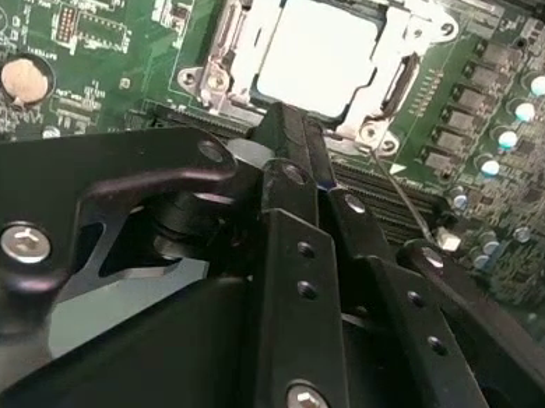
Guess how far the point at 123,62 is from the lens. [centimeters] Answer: ~23.5 centimeters.
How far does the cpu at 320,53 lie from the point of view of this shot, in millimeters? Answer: ~226 millimeters.
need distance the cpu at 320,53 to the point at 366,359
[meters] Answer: ~0.164 meters.
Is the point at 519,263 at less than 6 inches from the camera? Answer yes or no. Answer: No.
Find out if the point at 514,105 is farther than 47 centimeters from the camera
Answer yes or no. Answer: No.
